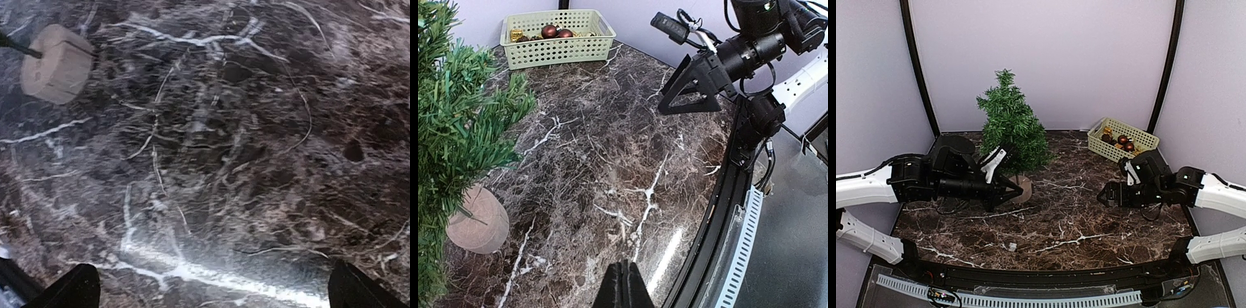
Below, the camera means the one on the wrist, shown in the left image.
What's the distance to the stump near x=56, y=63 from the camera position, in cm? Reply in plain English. The stump near x=56, y=63 appears at a camera distance of 27.5cm.
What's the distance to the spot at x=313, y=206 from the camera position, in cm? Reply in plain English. The spot at x=313, y=206 appears at a camera distance of 20.1cm.
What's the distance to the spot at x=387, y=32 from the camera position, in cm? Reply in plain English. The spot at x=387, y=32 appears at a camera distance of 18.6cm.
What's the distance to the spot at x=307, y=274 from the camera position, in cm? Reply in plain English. The spot at x=307, y=274 appears at a camera distance of 19.7cm.
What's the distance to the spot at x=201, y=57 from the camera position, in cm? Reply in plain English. The spot at x=201, y=57 appears at a camera distance of 25.5cm.
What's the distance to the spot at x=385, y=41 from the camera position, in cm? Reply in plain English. The spot at x=385, y=41 appears at a camera distance of 18.7cm.
